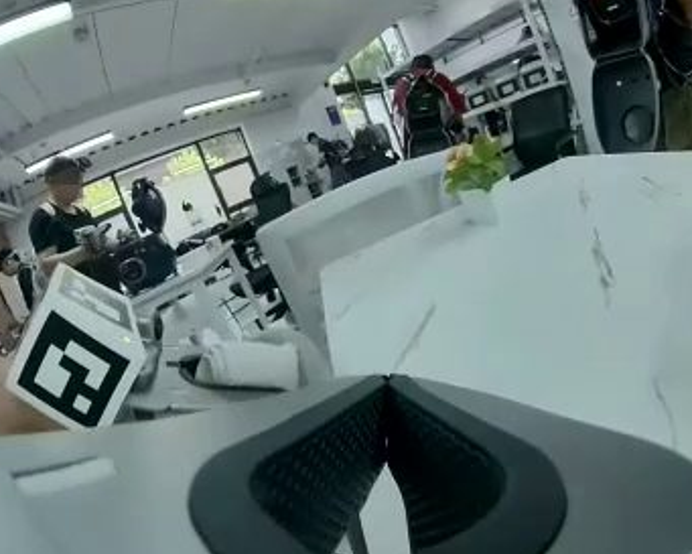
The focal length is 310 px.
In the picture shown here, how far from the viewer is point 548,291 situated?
252mm

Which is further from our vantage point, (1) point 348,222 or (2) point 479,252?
(1) point 348,222

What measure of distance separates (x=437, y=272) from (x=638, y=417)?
293mm

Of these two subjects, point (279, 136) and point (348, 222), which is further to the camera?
point (279, 136)

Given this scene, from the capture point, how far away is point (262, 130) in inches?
184.11

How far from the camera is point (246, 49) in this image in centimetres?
325.2

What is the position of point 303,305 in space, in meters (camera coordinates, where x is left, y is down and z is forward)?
(0.088, 0.059, 0.642)

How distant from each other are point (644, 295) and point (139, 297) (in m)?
1.619

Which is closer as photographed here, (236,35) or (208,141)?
(236,35)

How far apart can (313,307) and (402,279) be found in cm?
27.9

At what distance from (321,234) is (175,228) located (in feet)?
15.543

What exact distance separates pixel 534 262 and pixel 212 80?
450.2cm

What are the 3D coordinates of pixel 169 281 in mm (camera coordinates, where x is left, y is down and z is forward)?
(805, 36, 1343)

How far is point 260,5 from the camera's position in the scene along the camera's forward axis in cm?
240.2

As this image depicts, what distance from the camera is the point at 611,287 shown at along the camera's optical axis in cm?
20.9

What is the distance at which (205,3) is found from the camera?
6.744 ft

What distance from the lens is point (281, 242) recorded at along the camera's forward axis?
531mm

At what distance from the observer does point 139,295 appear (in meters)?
1.322

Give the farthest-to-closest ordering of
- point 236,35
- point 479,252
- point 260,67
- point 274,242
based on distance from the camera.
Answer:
point 260,67 > point 236,35 > point 274,242 > point 479,252

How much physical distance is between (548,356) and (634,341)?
6.1 cm

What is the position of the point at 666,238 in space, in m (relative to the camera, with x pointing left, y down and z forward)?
(-0.322, -0.026, 0.211)

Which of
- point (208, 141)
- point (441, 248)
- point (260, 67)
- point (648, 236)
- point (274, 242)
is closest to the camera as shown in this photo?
point (648, 236)

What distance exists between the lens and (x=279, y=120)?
15.547 feet
